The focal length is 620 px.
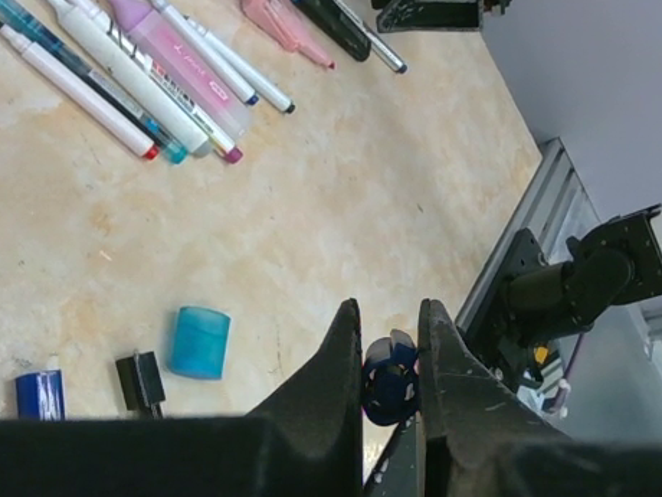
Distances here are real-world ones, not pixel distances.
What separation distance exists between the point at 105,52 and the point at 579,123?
602mm

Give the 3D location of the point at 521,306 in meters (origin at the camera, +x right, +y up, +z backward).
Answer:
(0.163, -0.049, -0.517)

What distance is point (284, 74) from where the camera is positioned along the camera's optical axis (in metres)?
0.417

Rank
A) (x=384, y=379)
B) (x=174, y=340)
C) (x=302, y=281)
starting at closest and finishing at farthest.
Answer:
(x=384, y=379)
(x=174, y=340)
(x=302, y=281)

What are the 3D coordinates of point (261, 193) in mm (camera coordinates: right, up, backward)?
(-40, 32, -374)

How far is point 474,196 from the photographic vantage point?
56.6 centimetres

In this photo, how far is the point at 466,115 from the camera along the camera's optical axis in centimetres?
60.1

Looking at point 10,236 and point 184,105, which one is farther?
point 184,105

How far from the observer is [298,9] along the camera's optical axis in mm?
444

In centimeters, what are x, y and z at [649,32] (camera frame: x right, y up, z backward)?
(35.6, 24.1, -65.2)

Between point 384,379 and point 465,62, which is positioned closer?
point 384,379

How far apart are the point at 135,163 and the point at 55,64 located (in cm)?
5.6

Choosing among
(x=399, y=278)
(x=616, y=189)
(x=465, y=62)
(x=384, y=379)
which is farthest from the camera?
(x=616, y=189)

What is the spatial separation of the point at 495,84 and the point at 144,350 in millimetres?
514

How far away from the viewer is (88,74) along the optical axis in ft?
0.990

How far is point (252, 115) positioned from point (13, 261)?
16.8 centimetres

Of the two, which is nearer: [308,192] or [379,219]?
[308,192]

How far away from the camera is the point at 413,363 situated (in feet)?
0.392

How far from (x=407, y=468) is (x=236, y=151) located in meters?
0.224

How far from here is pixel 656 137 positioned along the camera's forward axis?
0.706 meters

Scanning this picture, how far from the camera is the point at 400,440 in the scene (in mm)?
401

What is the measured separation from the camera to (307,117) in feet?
1.383

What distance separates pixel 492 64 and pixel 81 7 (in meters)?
0.488
